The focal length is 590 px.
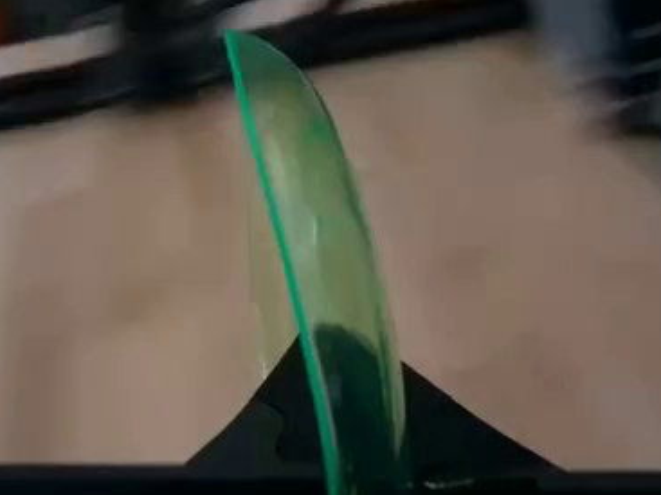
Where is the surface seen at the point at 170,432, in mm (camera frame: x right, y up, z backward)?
(-91, -105, -323)

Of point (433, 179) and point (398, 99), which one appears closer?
point (433, 179)

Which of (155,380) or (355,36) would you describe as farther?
(355,36)

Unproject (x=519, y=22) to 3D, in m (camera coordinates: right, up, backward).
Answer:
(0.189, 0.227, -0.605)

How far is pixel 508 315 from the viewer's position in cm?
37.4

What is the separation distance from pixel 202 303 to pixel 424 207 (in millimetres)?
178

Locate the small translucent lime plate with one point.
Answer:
[321, 270]

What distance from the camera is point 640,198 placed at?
0.443 meters

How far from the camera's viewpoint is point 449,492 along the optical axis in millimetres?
53

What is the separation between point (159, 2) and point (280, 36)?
12.4 cm

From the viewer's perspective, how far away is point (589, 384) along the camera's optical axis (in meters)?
0.341

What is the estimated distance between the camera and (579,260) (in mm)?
404

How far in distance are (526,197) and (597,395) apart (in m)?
0.165

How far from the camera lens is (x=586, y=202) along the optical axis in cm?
44.2

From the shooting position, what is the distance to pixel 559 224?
428mm

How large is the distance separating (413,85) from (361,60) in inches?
2.78

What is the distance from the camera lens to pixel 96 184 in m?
0.479

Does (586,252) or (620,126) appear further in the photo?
(620,126)
